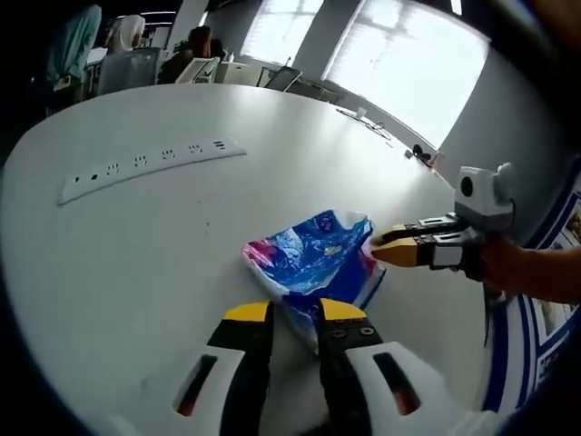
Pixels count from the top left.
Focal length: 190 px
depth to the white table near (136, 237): 12 centimeters
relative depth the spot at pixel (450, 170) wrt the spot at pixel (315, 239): 125 centimeters
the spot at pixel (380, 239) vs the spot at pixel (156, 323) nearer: the spot at pixel (156, 323)
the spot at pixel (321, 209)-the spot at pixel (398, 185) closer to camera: the spot at pixel (321, 209)
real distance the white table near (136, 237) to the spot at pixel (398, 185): 54 centimeters
